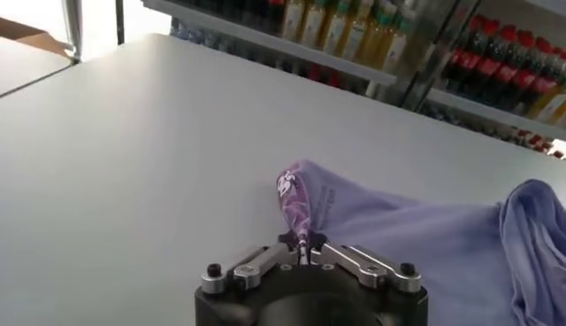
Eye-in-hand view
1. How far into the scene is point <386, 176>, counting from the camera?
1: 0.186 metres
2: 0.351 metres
2: 0.351 metres
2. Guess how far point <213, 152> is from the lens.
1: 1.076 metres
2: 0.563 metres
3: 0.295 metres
3: 0.295 metres
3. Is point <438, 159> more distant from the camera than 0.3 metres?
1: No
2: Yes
2: Yes
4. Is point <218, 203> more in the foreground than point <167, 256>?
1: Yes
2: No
2: No
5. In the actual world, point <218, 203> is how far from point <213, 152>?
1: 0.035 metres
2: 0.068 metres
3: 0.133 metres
2: 0.068 metres
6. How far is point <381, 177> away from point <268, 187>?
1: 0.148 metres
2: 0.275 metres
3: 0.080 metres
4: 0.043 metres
1: 0.148 metres
